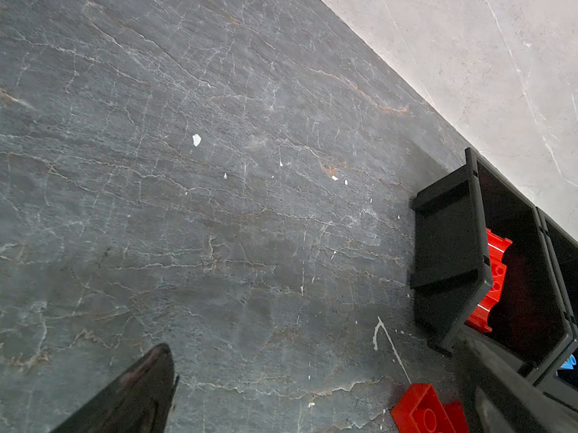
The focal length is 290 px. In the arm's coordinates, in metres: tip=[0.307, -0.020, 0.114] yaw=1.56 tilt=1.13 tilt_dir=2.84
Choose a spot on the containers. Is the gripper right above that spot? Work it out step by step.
Containers: at (449, 245)
Going straight down, the gripper lands at: (222, 384)
Gap right in the image ≈ 0.177 m
Gap up in the image ≈ 0.103 m
Image right, in the arm's axes = (cos(yaw), sin(yaw)) = (cos(1.56), sin(1.56)) = (0.011, 1.000)
Image up, in the arm's axes = (-sin(yaw), cos(yaw)) = (-1.000, 0.011)
Move = gap right * image right + gap up * image up = 0.177 * (0.011, 1.000) + 0.103 * (-1.000, 0.011) = (-0.101, 0.178) m
Target = tip + move = (0.307, -0.020) + (-0.101, 0.178) = (0.206, 0.158) m
Length of the move = sqrt((-0.101)^2 + 0.178^2) = 0.205 m
Lined up (within 0.02 m)? 0.205 >= 0.02, so no
